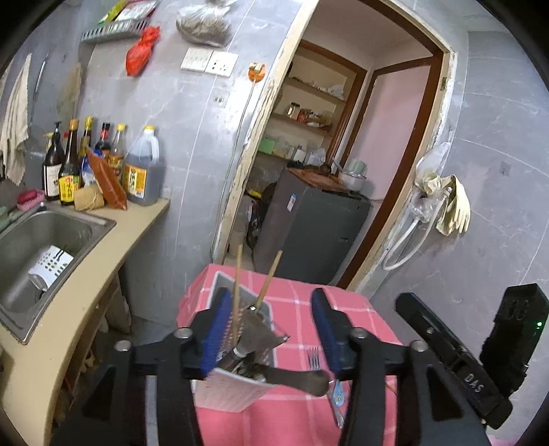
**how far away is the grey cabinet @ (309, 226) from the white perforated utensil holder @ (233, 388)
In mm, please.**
1103

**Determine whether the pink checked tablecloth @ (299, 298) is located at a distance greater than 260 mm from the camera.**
yes

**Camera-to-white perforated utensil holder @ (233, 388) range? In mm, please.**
159

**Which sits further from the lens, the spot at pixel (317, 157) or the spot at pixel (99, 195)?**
spot at pixel (317, 157)

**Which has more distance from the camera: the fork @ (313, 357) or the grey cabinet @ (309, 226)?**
grey cabinet

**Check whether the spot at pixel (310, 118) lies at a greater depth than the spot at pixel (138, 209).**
yes

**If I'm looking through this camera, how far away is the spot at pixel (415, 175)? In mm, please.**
741

